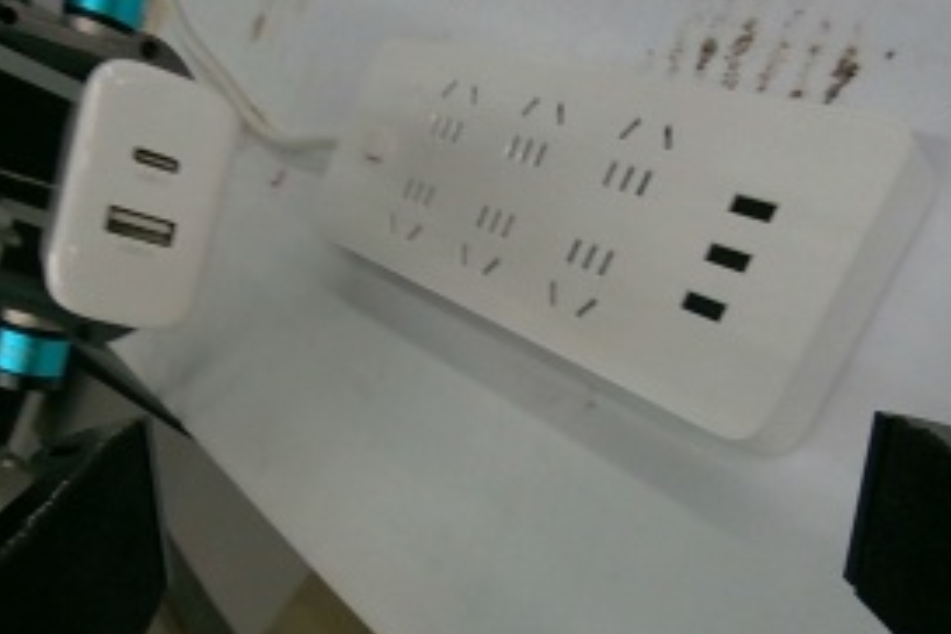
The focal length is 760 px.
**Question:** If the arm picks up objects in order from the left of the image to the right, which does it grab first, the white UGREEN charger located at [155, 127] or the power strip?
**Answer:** the white UGREEN charger

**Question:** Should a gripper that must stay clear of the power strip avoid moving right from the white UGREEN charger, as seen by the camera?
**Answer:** yes

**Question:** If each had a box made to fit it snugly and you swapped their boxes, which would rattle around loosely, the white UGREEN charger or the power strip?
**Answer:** the white UGREEN charger

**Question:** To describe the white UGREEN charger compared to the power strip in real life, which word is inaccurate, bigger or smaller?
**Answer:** bigger

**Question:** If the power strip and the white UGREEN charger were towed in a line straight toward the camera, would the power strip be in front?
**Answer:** no

